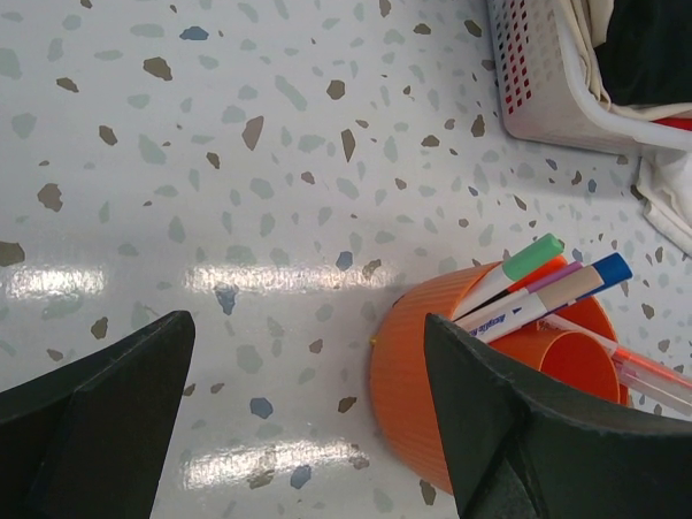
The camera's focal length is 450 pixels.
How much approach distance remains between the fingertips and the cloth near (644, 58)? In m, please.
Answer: 0.208 m
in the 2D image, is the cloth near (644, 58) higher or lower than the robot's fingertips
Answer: higher
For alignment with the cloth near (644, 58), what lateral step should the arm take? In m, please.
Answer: 0.218 m right
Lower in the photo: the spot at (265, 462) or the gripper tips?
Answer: the spot at (265, 462)
